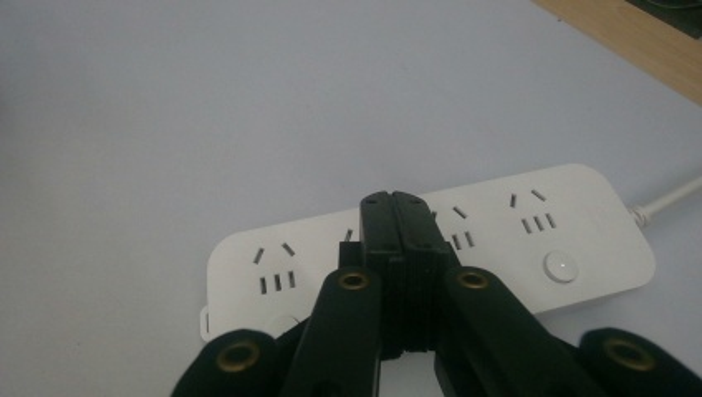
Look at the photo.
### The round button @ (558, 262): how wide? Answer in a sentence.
To fit around the round button @ (558, 262), the fingers should spread 1.4 cm.

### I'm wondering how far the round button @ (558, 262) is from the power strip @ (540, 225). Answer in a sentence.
distance from the power strip @ (540, 225) to the round button @ (558, 262) is roughly 1.9 cm

